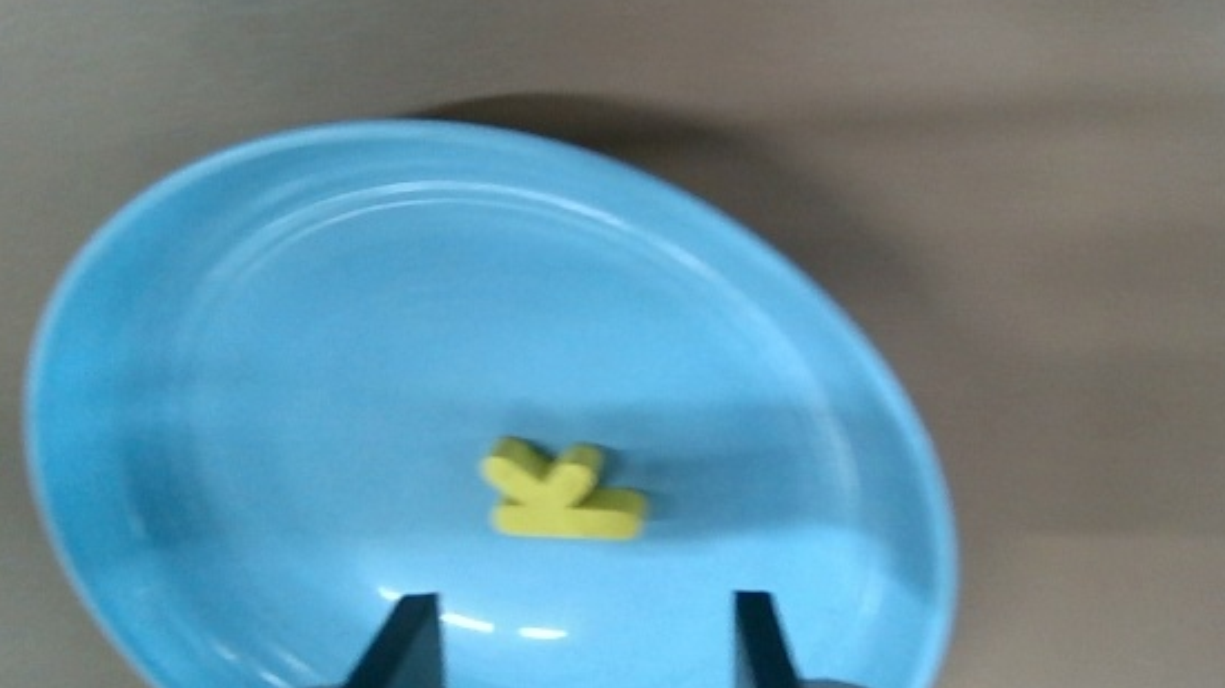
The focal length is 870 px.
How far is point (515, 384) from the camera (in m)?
0.18
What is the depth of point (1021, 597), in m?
0.19
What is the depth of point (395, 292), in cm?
17.5
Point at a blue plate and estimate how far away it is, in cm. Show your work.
Position in the image: (286, 355)
Edge pixels: (34, 476), (938, 476)
Size in pixels = 938 - 34 = 904 px
Real size ≈ 18.8 cm
Depth = focal length * real size / size in pixels = 870 * 18.8 / 904 = 18.1 cm
